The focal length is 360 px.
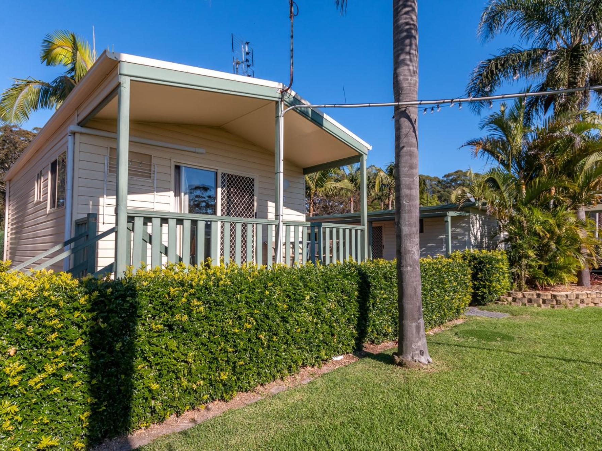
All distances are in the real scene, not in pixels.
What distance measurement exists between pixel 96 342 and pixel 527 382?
4.37 m

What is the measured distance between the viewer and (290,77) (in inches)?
203

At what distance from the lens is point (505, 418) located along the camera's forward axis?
3163mm

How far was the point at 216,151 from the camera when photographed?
7.25m

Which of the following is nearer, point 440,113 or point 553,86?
point 440,113

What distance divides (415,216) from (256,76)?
12.6ft

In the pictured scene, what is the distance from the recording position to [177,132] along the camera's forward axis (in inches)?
265

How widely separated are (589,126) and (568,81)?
234 centimetres

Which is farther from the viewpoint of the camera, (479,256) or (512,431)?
(479,256)

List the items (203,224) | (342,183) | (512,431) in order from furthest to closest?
1. (342,183)
2. (203,224)
3. (512,431)

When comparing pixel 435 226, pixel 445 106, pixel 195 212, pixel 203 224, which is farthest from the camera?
pixel 435 226

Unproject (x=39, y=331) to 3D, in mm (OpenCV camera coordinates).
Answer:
(-1889, 770, 2680)

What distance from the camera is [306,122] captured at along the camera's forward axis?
6.14 metres

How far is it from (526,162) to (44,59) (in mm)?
15834

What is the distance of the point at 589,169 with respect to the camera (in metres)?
9.18

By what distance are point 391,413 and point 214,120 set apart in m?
5.52

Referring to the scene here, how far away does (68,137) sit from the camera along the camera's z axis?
18.8 ft

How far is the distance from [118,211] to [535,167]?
10948mm

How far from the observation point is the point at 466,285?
7746 millimetres

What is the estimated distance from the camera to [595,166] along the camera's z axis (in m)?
9.37

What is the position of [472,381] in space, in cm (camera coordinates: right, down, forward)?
(195, 177, 399)

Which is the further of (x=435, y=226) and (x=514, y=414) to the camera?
(x=435, y=226)

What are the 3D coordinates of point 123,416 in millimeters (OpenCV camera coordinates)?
(-1470, 1593, 3052)
